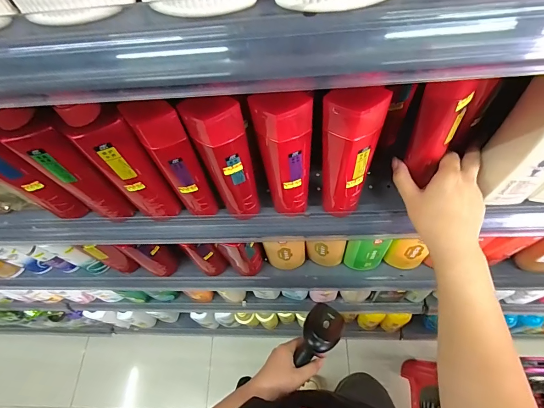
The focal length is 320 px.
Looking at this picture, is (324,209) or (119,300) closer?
(324,209)

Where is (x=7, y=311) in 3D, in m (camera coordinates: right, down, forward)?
(-0.947, 0.383, 1.137)

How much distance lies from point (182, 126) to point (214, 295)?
85.5cm

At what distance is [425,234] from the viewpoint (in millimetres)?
363

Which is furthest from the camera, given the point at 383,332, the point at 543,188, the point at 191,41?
the point at 383,332

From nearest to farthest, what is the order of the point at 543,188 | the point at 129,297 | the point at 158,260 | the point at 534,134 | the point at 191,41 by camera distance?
the point at 191,41 → the point at 534,134 → the point at 543,188 → the point at 158,260 → the point at 129,297

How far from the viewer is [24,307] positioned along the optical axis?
44.00 inches

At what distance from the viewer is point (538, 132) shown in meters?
0.31

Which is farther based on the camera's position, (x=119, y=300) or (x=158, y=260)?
(x=119, y=300)

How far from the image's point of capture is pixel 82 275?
808mm

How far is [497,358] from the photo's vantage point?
31.5 cm

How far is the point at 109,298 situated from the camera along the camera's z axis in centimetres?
106.6

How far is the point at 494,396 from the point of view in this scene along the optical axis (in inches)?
12.23

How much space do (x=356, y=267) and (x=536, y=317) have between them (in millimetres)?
759

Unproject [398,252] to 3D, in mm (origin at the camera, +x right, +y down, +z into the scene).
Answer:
(269, 103, 677)

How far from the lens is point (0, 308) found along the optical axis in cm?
113.4

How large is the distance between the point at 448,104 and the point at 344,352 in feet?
4.08

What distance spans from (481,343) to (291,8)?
0.35m

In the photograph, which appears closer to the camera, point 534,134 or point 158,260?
point 534,134

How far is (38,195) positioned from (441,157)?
51.9 cm

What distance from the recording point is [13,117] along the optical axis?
1.008ft

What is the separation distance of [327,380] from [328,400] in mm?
974

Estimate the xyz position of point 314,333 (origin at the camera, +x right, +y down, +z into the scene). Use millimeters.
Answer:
(70, 211, 517)
